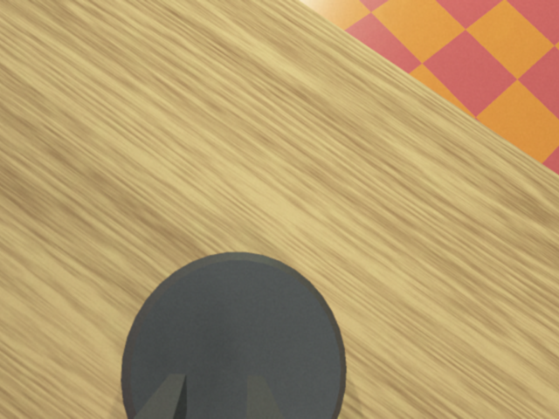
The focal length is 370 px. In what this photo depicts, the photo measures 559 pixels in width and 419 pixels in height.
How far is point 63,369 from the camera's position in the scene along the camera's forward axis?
149 millimetres

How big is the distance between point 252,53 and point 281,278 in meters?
0.14

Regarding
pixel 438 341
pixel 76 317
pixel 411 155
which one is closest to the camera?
pixel 76 317

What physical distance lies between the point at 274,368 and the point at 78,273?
0.10 m

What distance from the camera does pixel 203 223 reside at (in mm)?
180

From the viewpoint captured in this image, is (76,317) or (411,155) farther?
(411,155)

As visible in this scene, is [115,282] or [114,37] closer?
[115,282]

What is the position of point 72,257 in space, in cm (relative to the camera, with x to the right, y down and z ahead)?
(-9.5, 2.2, 16.2)

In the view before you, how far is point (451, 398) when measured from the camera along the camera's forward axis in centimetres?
18.3

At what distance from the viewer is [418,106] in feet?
0.75

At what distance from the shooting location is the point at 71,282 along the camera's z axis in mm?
159

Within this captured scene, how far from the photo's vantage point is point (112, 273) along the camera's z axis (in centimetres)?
16.4

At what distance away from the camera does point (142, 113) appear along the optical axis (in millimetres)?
189

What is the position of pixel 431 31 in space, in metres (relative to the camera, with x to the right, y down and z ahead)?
(0.098, -0.116, 0.248)

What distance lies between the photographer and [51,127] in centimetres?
17.6

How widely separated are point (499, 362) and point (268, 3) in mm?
237

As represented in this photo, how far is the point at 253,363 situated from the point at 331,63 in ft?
0.57
